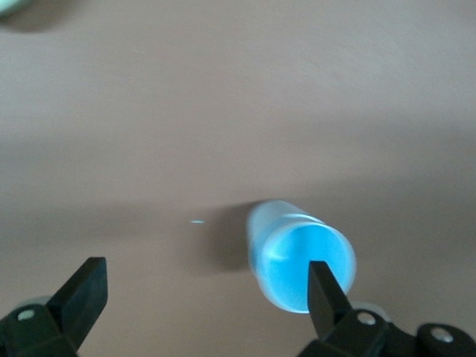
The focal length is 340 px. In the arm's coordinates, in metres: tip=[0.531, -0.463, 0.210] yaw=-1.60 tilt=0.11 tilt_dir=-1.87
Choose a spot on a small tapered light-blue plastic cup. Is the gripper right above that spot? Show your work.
Small tapered light-blue plastic cup: at (284, 228)
Going straight down, the gripper lands at: (199, 183)
Gap right in the picture ≈ 0.070 m
Gap up in the picture ≈ -0.021 m
Picture right, in the arm's axes = (cos(yaw), sin(yaw)) = (cos(-1.60), sin(-1.60)) = (-0.029, -1.000)
Picture up, in the arm's axes = (-sin(yaw), cos(yaw)) = (1.000, -0.029)
Move = gap right × picture right + gap up × picture up = 0.070 × (-0.029, -1.000) + (-0.021) × (1.000, -0.029) = (-0.023, -0.069) m
Goal = tip + move = (0.531, -0.463) + (-0.023, -0.069) = (0.508, -0.532) m
Distance to move = √((-0.023)² + (-0.069)²) = 0.073 m
Lined up (within 0.02 m)? 0.073 ≥ 0.02, so no
